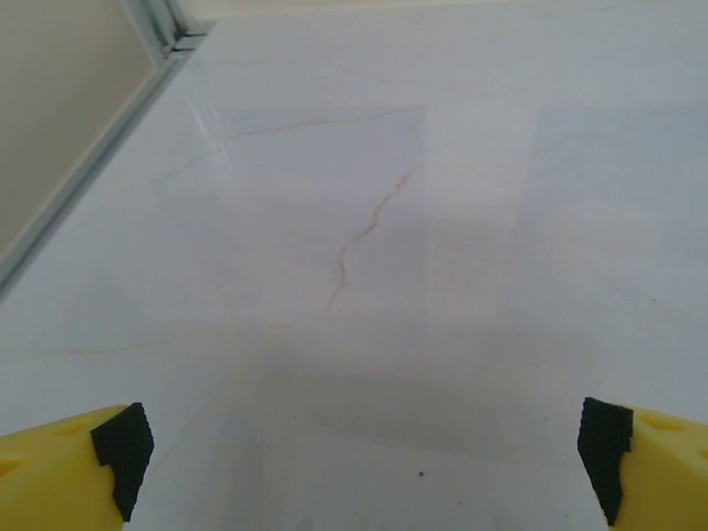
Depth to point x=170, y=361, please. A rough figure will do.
~20 centimeters
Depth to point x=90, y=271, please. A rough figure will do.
~24 centimeters
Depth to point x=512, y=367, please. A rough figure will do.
~18 centimeters
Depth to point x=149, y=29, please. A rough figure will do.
~44 centimeters
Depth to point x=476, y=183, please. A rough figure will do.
~24 centimeters
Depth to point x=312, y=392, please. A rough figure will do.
~18 centimeters
